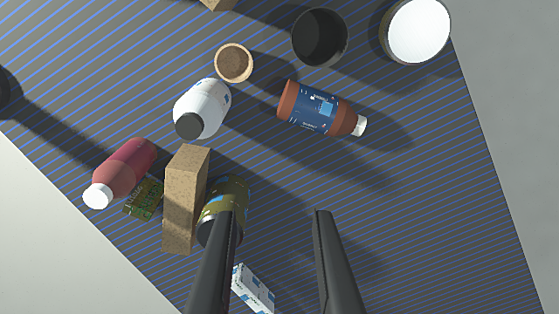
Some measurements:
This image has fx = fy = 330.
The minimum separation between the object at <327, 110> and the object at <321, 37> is 30 millimeters.
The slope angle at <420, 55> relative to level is 0 degrees.
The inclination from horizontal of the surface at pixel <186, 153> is 90 degrees.
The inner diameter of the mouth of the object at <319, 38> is 67 millimeters.
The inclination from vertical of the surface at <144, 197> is 0 degrees.
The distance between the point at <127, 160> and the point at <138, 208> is 76 millimeters.
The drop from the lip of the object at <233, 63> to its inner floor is 29 millimeters.
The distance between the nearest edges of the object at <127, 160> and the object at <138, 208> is 19 millimeters.
